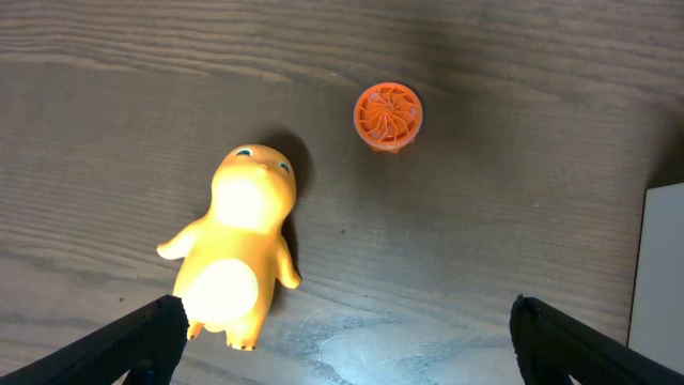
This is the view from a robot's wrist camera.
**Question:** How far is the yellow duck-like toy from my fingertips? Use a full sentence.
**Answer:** From the end effector fingertips to the yellow duck-like toy it is 152 mm.

